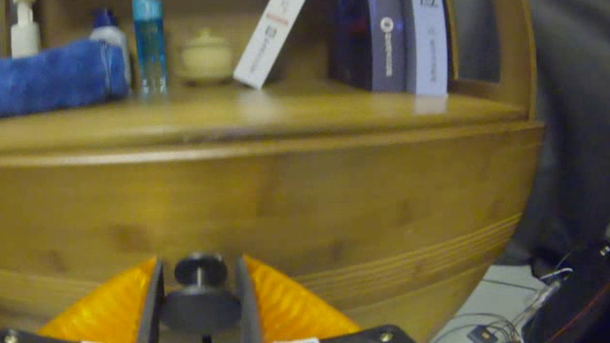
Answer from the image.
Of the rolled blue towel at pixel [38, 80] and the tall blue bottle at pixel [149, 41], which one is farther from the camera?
The tall blue bottle sits farther back.
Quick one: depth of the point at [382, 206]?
I'd say 6.8 inches.
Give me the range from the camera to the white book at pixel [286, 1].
Roughly 12.3 inches.
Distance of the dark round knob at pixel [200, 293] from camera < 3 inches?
No
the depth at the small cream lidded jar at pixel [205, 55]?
I'd say 15.4 inches.
